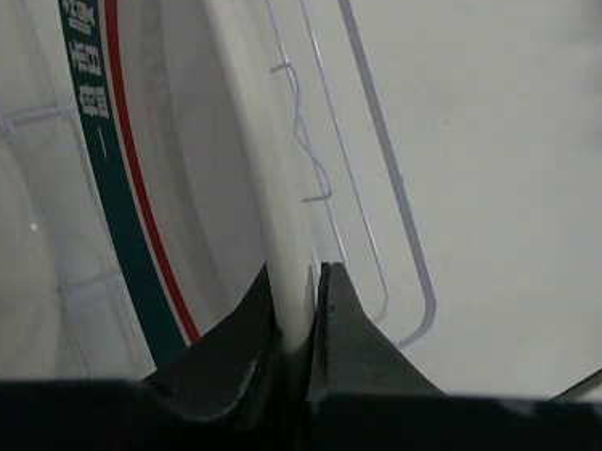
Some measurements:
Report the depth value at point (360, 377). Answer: about 81 mm
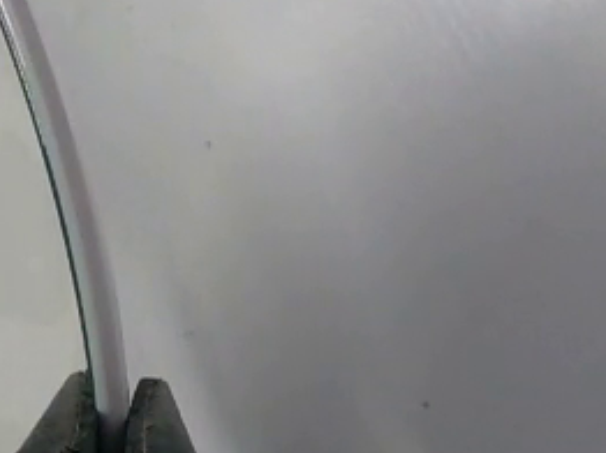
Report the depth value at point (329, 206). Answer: about 330 mm
